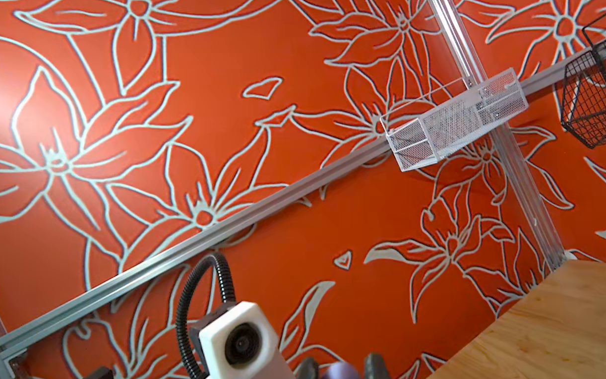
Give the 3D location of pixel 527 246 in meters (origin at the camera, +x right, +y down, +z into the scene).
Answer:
(0.566, 0.135, 0.776)

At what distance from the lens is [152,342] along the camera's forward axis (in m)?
0.621

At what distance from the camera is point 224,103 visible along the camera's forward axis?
0.675 m

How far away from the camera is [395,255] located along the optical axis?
0.711m

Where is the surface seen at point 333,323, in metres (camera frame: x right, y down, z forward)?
(0.066, 0.251, 0.672)

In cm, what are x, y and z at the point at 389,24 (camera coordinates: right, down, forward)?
(20.5, -36.5, 75.8)

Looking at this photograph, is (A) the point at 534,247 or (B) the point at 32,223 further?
(A) the point at 534,247

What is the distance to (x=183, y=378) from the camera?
62.4 centimetres

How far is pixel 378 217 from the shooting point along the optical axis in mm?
713

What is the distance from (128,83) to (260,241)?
1.193 feet

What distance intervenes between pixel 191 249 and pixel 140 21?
0.413 metres

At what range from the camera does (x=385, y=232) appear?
71.1 cm

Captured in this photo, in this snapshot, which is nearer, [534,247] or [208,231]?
[208,231]

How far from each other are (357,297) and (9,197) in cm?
62.6

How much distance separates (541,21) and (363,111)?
38.2 cm

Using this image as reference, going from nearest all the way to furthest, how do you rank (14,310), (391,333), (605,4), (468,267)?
1. (605,4)
2. (14,310)
3. (391,333)
4. (468,267)

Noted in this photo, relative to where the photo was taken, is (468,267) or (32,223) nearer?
(32,223)

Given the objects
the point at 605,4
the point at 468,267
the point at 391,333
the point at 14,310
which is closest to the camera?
the point at 605,4

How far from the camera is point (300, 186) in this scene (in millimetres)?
666

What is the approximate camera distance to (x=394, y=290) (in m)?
0.702

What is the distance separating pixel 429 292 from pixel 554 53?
522 millimetres

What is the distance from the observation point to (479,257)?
0.749 metres

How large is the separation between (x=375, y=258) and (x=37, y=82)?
68.3cm
